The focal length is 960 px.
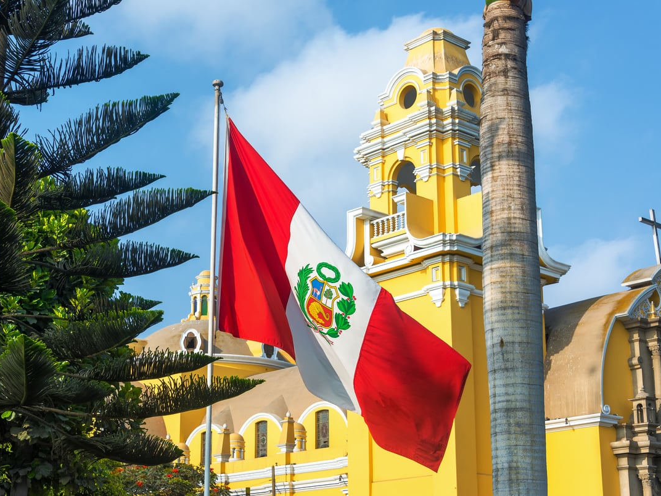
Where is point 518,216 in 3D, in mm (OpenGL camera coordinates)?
(1491, 246, -7624)

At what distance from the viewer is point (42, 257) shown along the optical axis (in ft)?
34.4

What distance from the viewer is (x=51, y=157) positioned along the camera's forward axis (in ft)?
30.7

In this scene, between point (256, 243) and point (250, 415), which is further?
point (250, 415)

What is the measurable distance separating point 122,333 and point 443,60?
14767 mm

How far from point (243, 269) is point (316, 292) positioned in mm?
883

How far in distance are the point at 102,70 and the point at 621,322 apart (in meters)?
13.5

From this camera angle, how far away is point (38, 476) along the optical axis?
9500 mm

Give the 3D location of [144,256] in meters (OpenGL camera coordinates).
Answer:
(-1.88, -0.08, -9.69)

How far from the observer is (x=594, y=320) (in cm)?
1997

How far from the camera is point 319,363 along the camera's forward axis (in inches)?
389

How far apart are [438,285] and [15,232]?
1267 cm

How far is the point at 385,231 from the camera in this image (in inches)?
816

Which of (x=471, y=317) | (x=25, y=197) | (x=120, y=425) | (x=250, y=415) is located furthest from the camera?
(x=250, y=415)

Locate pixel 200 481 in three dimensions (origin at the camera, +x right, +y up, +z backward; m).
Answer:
(-3.54, -6.34, -26.04)

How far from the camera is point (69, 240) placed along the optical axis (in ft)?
32.0

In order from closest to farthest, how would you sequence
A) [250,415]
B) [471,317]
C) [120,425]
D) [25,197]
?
[25,197], [120,425], [471,317], [250,415]

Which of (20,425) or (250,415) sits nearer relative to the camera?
(20,425)

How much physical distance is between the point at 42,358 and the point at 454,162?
14721 millimetres

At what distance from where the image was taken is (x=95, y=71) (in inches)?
393

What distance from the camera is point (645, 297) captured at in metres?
20.3

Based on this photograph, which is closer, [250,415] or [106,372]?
[106,372]

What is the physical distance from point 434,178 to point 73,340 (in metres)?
13.0
